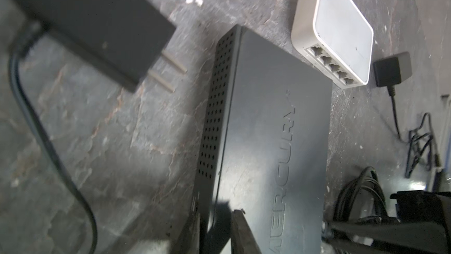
Gripper shoves the power adapter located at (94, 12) sideways, camera view: which way does it go, right or left?
left
Would a rightward sideways sweep of the gripper, in the camera's view, be the direction that could clip the power adapter?
no
